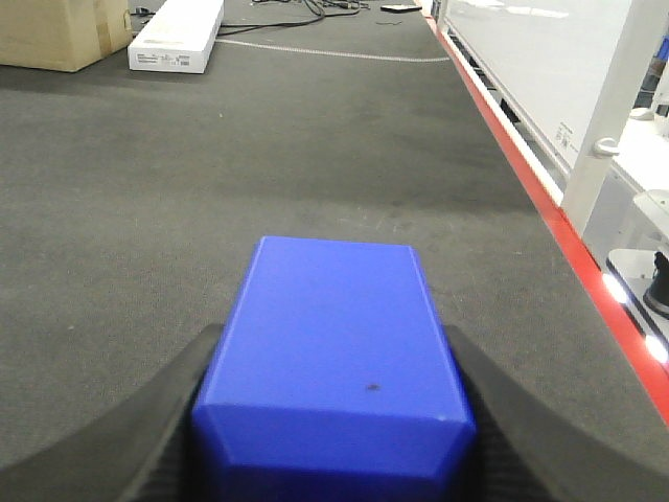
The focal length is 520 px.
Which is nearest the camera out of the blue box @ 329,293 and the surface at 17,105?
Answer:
The blue box @ 329,293
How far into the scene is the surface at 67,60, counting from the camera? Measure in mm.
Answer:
Around 954 mm
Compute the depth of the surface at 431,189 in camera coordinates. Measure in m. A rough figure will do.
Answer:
Around 0.68 m
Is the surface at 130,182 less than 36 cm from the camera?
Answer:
No
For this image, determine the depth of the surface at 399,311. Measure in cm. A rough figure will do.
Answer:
Around 11 cm
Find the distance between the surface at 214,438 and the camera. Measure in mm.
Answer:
Around 85 mm
